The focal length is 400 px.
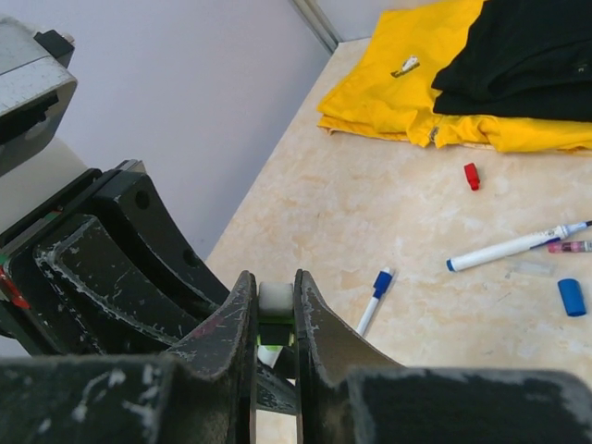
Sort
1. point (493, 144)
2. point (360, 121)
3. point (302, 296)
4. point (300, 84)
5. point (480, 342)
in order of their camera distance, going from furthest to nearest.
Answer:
1. point (300, 84)
2. point (360, 121)
3. point (493, 144)
4. point (480, 342)
5. point (302, 296)

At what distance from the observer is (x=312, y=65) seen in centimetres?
87.9

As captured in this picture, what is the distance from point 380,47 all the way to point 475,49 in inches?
8.45

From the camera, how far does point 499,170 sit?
0.469 m

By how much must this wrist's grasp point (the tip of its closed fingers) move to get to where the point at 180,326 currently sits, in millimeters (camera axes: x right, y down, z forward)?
(-39, 20, 7)

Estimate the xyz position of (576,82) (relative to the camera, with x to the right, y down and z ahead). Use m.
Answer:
(0.294, -0.146, 0.420)

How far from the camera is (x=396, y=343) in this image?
442 mm

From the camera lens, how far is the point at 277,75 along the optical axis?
83.0 cm

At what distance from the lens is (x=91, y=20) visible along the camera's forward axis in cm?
61.0

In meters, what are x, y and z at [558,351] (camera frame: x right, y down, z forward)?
(0.228, 0.112, 0.347)

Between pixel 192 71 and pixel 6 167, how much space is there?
657 millimetres

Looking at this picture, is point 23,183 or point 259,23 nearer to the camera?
point 23,183

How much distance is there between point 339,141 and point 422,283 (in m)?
0.314

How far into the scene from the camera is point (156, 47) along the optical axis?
2.218 feet

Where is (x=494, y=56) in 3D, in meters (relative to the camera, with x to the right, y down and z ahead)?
(0.249, -0.207, 0.502)

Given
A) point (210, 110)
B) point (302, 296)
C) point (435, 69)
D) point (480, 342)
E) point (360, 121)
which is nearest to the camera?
point (302, 296)

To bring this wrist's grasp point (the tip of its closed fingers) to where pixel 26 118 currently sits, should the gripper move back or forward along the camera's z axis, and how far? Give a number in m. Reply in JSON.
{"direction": "back", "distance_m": 0.037}

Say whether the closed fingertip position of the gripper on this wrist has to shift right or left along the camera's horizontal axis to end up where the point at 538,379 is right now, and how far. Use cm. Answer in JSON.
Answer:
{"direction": "right", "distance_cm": 2.7}

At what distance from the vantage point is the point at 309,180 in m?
0.680

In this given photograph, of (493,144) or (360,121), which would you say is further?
(360,121)

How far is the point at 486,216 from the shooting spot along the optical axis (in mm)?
451

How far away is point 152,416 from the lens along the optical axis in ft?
0.101

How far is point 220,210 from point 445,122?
1.518 ft

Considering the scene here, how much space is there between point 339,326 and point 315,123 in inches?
27.43

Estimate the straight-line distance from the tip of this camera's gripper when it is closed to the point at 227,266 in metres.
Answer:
0.571

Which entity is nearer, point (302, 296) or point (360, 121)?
point (302, 296)

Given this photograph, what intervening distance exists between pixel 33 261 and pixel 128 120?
604mm
